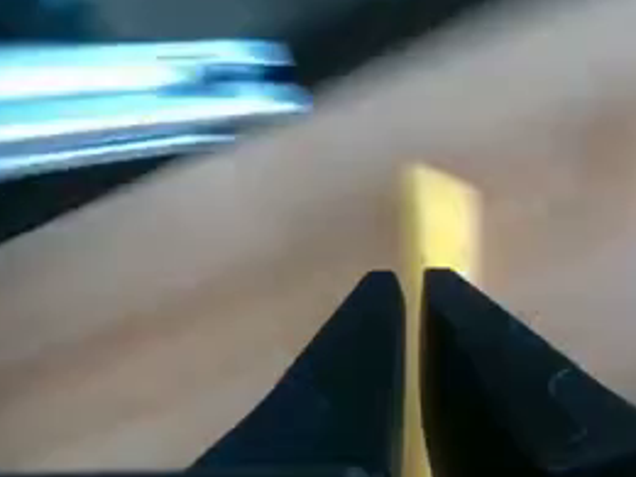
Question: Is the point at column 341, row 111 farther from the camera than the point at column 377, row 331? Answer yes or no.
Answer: Yes.

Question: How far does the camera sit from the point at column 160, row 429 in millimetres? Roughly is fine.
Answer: 183

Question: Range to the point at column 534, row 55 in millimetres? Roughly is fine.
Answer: 177

